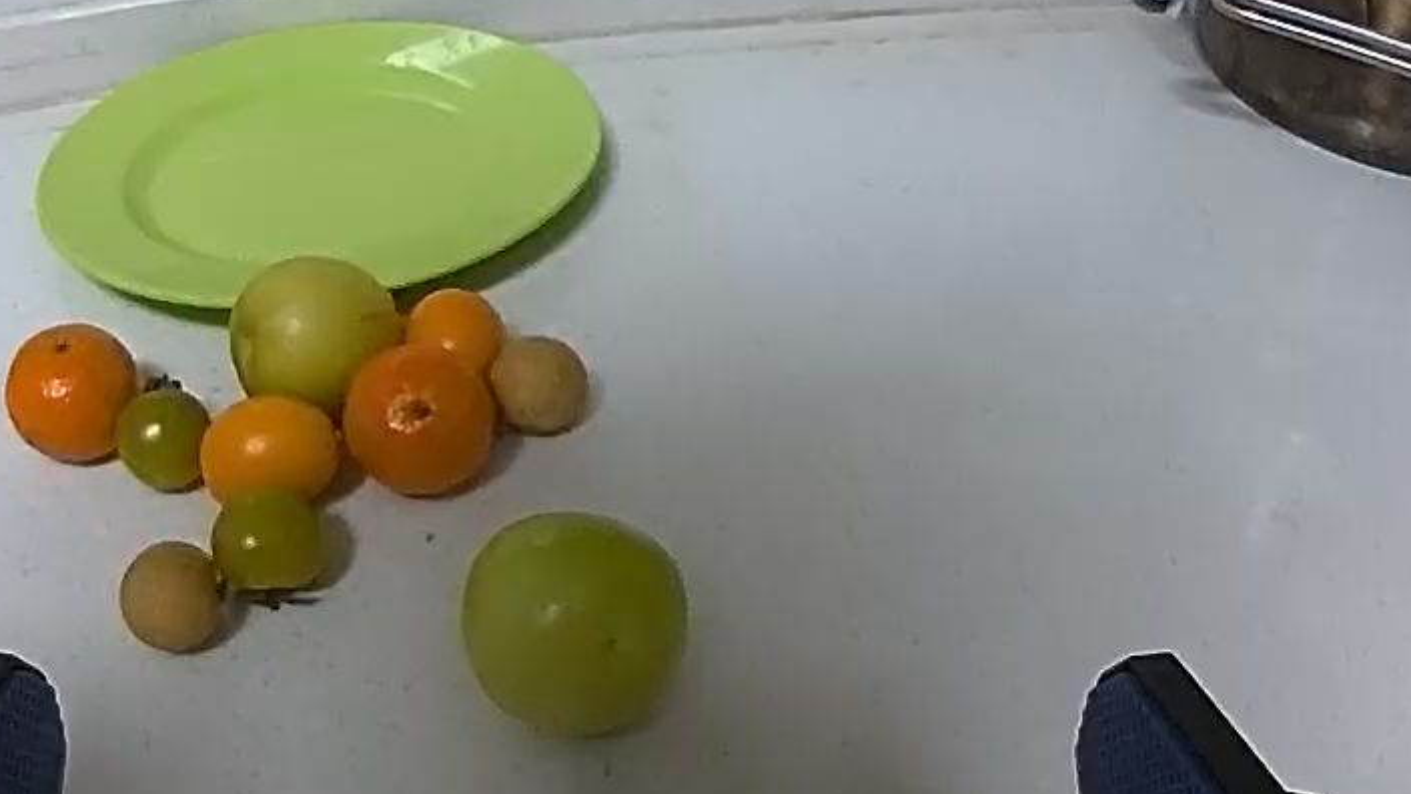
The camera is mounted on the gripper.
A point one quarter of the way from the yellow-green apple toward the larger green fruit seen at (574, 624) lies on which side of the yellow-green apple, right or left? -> Right.
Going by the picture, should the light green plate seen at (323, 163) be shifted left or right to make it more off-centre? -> Left.
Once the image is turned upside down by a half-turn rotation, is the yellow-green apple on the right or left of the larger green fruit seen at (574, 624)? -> Right.
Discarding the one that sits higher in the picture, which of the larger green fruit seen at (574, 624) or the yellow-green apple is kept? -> The larger green fruit.
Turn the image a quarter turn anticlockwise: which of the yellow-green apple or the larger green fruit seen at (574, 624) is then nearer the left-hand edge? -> The yellow-green apple.
